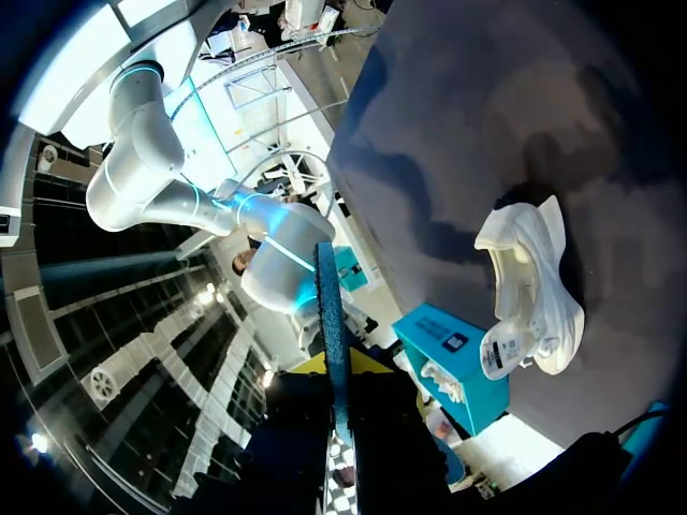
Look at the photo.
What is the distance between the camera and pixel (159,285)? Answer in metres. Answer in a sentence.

The depth of pixel (159,285) is 4.13 metres.

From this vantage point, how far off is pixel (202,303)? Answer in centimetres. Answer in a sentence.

Along the camera's viewing axis, pixel (202,303) is 569 centimetres out.

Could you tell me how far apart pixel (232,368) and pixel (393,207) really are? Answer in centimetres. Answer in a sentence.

The segment joining pixel (232,368) and pixel (393,207) has a length of 677 centimetres.

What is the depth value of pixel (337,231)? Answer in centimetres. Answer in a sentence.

Pixel (337,231) is at a depth of 163 centimetres.

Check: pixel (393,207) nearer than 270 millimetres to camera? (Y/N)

N

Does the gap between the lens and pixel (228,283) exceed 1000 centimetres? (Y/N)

N

